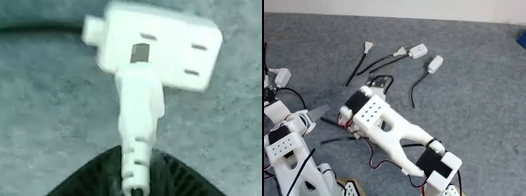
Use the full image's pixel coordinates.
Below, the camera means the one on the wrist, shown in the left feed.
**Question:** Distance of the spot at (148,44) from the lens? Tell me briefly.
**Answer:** The distance between the lens and the spot at (148,44) is 154 millimeters.

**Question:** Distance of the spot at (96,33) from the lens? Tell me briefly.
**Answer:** The distance between the lens and the spot at (96,33) is 161 millimeters.

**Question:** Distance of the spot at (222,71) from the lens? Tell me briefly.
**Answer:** The distance between the lens and the spot at (222,71) is 182 millimeters.

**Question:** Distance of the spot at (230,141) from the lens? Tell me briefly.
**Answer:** The distance between the lens and the spot at (230,141) is 201 millimeters.

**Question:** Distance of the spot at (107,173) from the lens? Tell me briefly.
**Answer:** The distance between the lens and the spot at (107,173) is 118 millimeters.

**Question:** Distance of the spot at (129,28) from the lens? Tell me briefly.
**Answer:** The distance between the lens and the spot at (129,28) is 153 millimeters.

